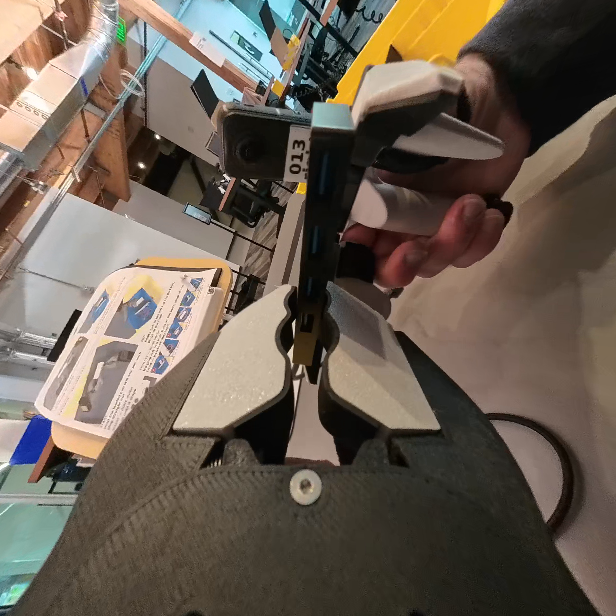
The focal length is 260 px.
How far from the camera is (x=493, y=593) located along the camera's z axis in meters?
0.038

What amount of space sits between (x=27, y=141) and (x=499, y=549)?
4.070 meters

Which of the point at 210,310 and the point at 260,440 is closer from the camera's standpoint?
the point at 260,440

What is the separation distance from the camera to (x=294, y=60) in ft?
9.019

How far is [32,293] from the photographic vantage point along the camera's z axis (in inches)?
139.29

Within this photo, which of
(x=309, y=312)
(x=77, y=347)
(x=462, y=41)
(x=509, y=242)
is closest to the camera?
(x=309, y=312)

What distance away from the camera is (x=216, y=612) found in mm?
36

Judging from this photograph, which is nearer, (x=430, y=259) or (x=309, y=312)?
(x=309, y=312)

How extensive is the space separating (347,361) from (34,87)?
4.422 m

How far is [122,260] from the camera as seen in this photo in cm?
416.6

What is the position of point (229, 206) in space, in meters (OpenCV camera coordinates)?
(-0.842, -1.099, 2.787)

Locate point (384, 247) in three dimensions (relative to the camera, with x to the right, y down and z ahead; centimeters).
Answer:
(5.5, -4.3, 18.5)

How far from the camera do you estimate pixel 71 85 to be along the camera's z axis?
110.76 inches

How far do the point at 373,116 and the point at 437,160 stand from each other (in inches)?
3.02

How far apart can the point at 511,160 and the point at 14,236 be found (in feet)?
16.266

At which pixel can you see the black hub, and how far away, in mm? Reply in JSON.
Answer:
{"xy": [318, 213], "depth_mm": 78}

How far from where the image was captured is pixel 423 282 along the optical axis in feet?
0.921

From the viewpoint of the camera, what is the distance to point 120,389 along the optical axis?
39.7 centimetres
